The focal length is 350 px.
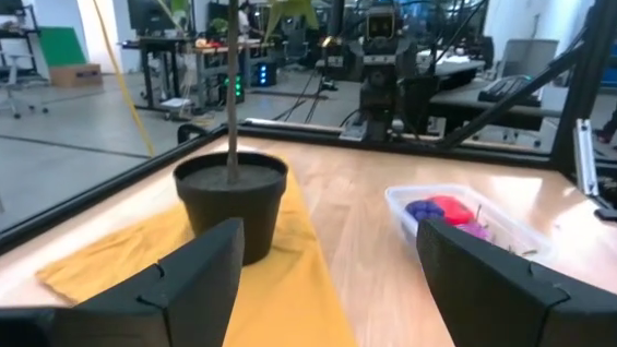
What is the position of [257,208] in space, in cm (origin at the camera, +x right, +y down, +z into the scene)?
(-5.0, 3.5, 34.5)

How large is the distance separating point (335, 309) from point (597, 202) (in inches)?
20.11

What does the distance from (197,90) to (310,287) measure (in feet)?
12.665

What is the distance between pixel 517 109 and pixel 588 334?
1080mm

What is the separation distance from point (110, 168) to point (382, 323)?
2565 millimetres

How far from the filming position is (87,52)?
4.793 metres

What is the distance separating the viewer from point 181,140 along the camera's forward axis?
78.5 centimetres

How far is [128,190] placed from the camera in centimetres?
54.1

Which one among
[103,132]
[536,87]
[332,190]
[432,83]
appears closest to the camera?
[332,190]

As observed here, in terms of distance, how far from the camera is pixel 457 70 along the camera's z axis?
1157 millimetres

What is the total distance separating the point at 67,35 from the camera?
4533 mm

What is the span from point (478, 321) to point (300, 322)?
0.246 metres

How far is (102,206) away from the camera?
489mm

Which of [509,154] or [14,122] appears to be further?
[14,122]

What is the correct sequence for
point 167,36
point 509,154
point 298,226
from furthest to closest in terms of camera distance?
point 167,36 > point 509,154 > point 298,226

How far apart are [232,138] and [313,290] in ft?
0.561

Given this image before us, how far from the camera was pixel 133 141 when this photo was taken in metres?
3.022

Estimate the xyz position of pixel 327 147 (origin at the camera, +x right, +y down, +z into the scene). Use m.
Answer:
(0.041, -0.057, 0.790)

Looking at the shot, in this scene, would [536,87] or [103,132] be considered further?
[103,132]

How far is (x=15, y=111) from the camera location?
353.4cm

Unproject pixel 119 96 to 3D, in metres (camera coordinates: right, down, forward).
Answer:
(-2.566, -1.044, 4.726)

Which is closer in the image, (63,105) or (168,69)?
(168,69)

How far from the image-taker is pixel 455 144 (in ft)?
2.445
